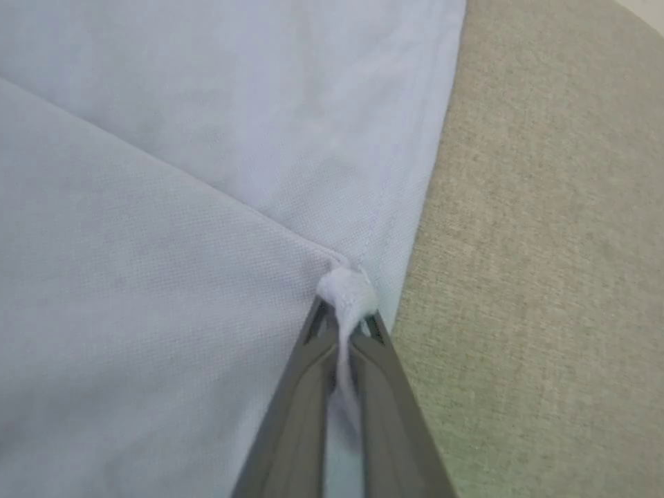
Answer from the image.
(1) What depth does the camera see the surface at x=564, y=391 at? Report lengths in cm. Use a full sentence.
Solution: Seen from the camera, the surface at x=564, y=391 lies at a depth of 12 centimetres.
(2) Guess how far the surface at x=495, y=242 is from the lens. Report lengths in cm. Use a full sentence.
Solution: Looking through the camera, the surface at x=495, y=242 is about 13 centimetres away.
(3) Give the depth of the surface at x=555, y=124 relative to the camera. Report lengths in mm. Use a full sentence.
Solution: The estimated depth of the surface at x=555, y=124 from the camera is 167 millimetres.
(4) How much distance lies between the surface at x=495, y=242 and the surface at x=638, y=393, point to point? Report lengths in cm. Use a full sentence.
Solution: As the crow flies, the surface at x=495, y=242 to the surface at x=638, y=393 is 9 centimetres.
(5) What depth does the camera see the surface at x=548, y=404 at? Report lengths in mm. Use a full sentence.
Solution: Measured from the camera, the surface at x=548, y=404 is 115 millimetres away.
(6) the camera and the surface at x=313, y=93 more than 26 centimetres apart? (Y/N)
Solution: N
